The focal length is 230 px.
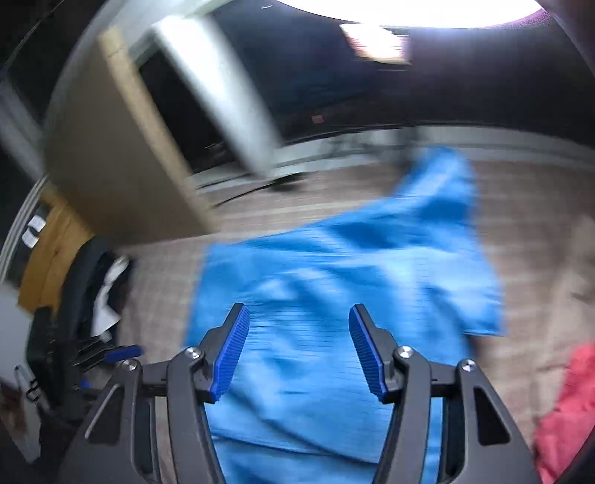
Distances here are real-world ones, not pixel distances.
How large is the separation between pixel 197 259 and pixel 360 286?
0.819 ft

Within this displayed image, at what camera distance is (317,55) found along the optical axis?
0.237 m

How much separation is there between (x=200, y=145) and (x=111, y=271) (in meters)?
0.320

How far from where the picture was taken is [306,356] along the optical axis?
0.643 feet

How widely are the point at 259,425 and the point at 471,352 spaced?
0.208m

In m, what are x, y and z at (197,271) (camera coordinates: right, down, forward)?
(-0.153, 0.032, 0.316)

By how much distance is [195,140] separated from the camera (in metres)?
0.383

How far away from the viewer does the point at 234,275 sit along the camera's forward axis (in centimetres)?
27.1

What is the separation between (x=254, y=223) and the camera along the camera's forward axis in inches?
12.60

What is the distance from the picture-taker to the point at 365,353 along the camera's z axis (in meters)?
0.089

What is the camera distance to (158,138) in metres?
0.243

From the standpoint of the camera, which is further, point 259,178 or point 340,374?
point 259,178

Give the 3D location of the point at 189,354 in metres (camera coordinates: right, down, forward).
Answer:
(-0.042, 0.039, 0.073)

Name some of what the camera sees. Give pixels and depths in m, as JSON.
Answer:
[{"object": "garment", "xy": [335, 290], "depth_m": 0.208}]

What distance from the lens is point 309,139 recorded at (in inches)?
14.65

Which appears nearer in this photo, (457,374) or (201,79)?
(457,374)

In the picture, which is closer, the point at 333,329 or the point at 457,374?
the point at 457,374

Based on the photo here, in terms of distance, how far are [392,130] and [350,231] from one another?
0.222 metres
